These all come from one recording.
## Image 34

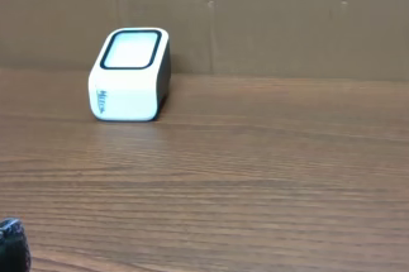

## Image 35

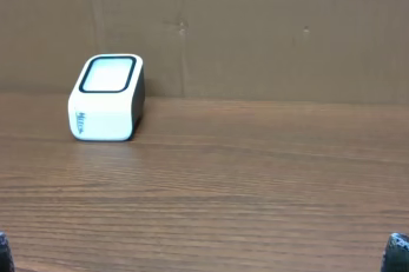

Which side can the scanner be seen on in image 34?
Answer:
left
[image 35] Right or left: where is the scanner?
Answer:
left
